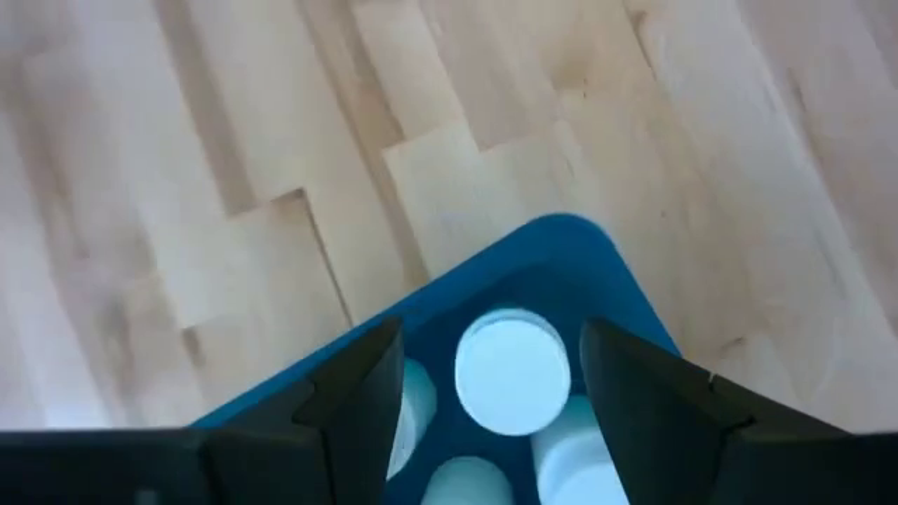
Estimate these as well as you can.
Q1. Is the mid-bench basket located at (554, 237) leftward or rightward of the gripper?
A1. right

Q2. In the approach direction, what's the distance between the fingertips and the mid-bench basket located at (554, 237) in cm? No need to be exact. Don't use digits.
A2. eleven centimetres

